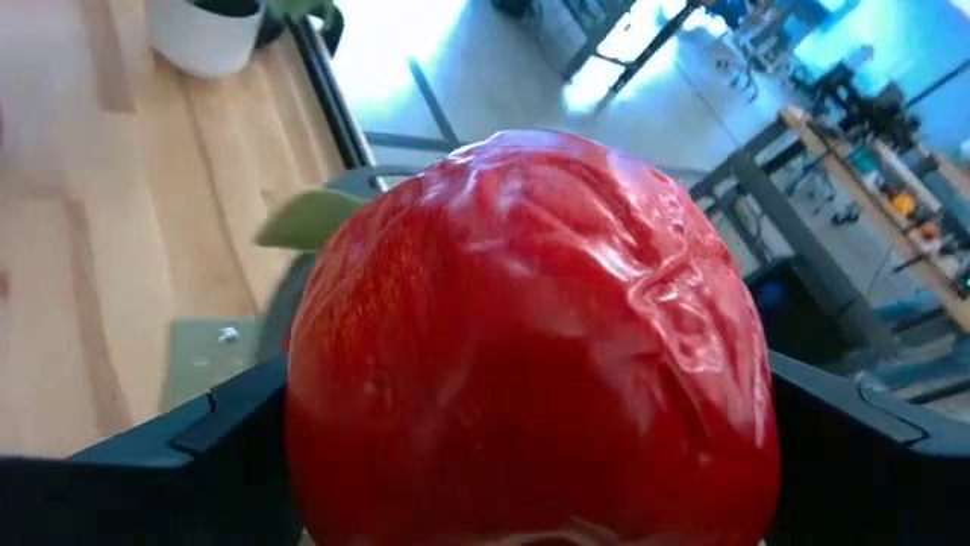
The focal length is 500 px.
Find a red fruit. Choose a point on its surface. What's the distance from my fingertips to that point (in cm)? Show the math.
Where the fingertips would meet: pixel (529, 355), depth ≈ 10.9 cm
Red fruit: pixel (531, 392), depth ≈ 6.0 cm
Forward = object depth - fingertip depth = 6.0 - 10.9 = -4.9 cm
Right of the fingertips ≈ -0.4 cm
Down from the fingertips ≈ -0.4 cm
Distance = √(forward² + right² + down²) = √((-4.9)² + (-0.4)² + (-0.4)²) = 4.9 cm
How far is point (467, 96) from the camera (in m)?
2.424
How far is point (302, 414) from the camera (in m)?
0.070
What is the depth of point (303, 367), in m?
0.072
